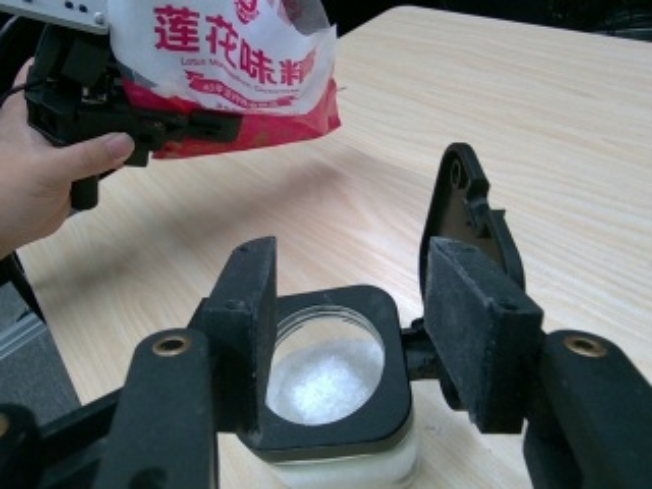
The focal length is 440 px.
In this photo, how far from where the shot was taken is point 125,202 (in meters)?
0.447

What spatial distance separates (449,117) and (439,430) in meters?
0.301

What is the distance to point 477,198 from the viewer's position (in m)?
0.133

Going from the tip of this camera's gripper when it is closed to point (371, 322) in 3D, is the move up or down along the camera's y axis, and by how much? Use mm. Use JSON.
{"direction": "down", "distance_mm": 28}

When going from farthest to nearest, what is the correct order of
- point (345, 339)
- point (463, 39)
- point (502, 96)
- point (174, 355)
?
point (463, 39)
point (502, 96)
point (345, 339)
point (174, 355)

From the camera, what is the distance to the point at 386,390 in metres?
0.174

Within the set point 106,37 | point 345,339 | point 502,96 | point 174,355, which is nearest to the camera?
point 174,355

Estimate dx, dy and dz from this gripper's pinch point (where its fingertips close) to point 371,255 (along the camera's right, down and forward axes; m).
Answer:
(0.028, 0.002, 0.219)

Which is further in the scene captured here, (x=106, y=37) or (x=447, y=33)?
(x=447, y=33)

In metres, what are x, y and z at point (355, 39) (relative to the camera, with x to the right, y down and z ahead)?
(0.040, -0.277, 0.598)

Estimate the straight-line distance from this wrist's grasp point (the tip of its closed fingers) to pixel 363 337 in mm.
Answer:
94

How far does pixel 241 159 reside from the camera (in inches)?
17.99

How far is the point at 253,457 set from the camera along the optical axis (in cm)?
24.8

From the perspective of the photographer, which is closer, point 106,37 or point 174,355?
point 174,355

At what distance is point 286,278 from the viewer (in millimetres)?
334

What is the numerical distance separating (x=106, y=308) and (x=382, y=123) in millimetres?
306

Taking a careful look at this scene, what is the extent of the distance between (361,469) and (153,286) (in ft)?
0.799

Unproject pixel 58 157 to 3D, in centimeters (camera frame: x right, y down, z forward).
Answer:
(-16.8, -5.4, 27.3)

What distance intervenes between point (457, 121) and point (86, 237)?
0.374 m

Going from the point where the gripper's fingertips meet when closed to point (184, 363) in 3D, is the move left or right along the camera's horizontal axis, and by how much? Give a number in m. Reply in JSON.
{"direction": "left", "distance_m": 0.027}

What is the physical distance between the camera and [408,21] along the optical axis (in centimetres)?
60.4

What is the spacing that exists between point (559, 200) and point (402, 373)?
8.92 inches

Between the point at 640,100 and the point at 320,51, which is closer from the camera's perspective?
the point at 320,51

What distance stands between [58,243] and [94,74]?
0.749ft

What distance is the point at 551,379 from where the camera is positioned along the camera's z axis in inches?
2.55

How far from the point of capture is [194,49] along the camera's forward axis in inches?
9.97

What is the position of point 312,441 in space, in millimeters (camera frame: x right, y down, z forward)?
(-5, 74, 166)
